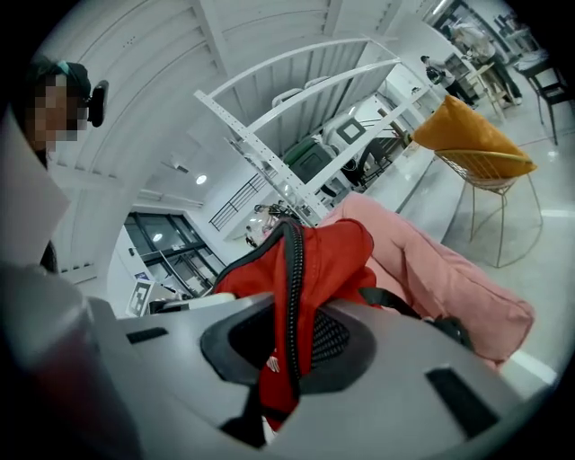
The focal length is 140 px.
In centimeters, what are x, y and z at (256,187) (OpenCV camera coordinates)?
(-158.9, -185.3, 609.2)

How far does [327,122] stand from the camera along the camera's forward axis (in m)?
1.120

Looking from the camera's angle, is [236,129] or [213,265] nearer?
[236,129]

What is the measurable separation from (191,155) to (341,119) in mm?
5149

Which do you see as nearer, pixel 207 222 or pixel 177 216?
pixel 177 216

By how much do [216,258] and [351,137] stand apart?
6.194 metres

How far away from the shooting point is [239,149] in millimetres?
1111

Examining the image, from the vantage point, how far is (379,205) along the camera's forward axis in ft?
1.493

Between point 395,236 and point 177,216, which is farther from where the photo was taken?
point 177,216

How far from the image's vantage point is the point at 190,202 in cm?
541.5

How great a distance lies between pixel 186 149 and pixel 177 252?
3.368 meters

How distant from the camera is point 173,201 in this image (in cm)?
448.4

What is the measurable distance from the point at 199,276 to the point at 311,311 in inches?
201.94

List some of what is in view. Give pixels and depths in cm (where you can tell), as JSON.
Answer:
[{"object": "seat", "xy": [449, 279]}, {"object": "backpack", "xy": [314, 270], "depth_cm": 9.3}]

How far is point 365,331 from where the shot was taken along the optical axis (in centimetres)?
5.2

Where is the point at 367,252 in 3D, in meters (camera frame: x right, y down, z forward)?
(0.064, 0.022, 0.104)

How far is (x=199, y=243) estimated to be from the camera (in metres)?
5.096

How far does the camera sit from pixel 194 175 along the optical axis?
15.275ft
